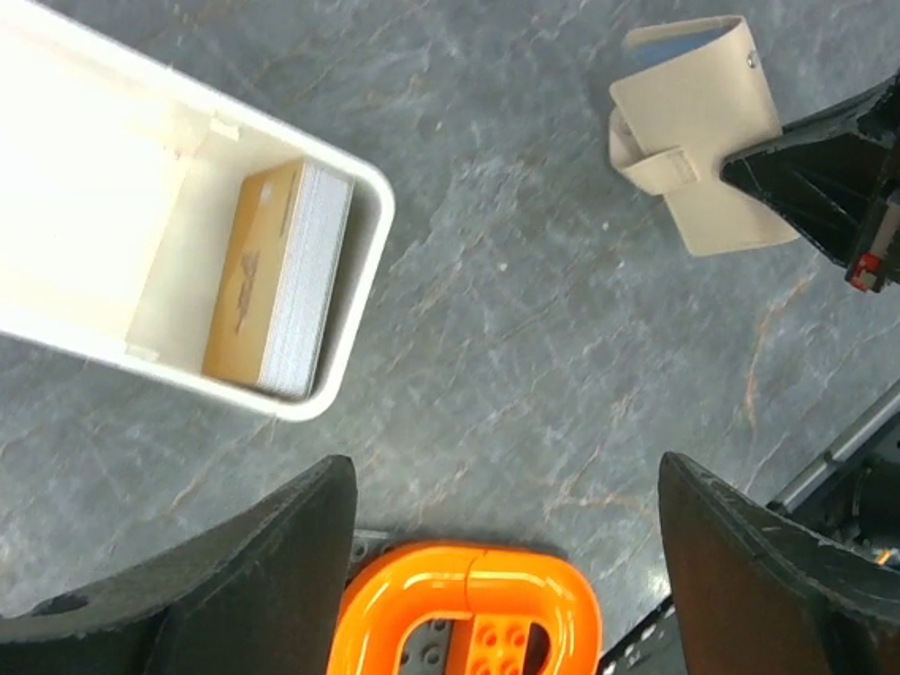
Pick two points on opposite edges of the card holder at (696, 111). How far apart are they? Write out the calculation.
Actual span ≈ 8.9 cm
Edges: (608, 151), (779, 126)
Span in pixels = √((779 − 608)² + (151 − 126)²) = 173 px
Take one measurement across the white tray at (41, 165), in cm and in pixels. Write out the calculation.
Actual span ≈ 9.7 cm
Edges: (41, 342), (129, 51)
Span in pixels = √((129 − 41)² + (342 − 51)²) = 304 px
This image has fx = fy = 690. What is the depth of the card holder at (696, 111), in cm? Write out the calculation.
Distance from the camera = focal length × actual span / span in pixels = 690 × 8.9 / 173 = 35.5 cm
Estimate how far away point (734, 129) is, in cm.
32.1
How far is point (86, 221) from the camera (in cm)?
25.9
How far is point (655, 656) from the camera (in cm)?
41.3
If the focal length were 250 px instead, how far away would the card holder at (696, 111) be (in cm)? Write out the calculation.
Distance from the camera = focal length × actual span / span in pixels = 250 × 8.9 / 173 = 12.9 cm
